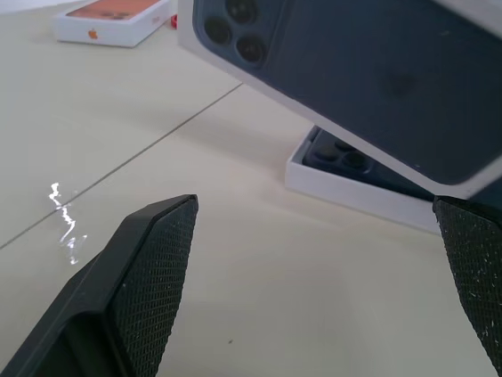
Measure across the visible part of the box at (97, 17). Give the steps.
Actual size ≈ 13.2 cm
Endpoints: (57, 14), (162, 23)
Size in pixels = sqrt((162 - 57)^2 + (23 - 14)^2) = 105 px
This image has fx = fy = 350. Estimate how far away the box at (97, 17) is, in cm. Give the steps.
Distance from the camera = focal length * actual size / size in pixels = 350 * 13.2 / 105 = 44.0 cm
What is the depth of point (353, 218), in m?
0.217
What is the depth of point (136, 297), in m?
0.064
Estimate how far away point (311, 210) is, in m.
0.220
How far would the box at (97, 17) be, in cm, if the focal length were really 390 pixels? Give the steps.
Distance from the camera = focal length * actual size / size in pixels = 390 * 13.2 / 105 = 49.0 cm
